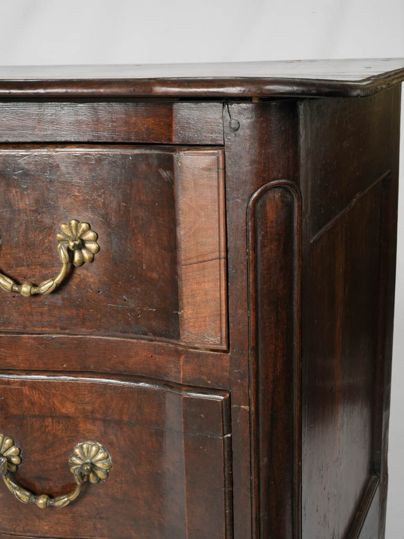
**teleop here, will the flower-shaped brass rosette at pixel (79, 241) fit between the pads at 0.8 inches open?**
no

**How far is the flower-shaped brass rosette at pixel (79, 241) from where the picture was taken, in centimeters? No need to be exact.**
120 centimeters

